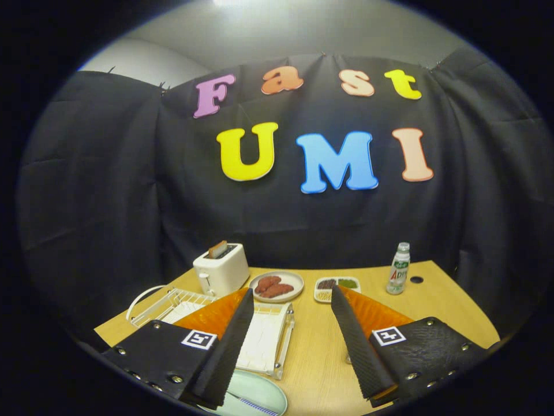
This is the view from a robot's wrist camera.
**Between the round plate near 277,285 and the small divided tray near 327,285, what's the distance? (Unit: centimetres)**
They're about 17.2 centimetres apart.

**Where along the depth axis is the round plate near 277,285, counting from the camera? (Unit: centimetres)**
Depth: 60.2 centimetres.

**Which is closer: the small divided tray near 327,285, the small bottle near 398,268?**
Going with the small bottle.

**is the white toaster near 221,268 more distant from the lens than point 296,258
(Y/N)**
N

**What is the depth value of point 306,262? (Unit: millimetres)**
Estimated at 822 millimetres.

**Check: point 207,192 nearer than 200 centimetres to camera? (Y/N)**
Y

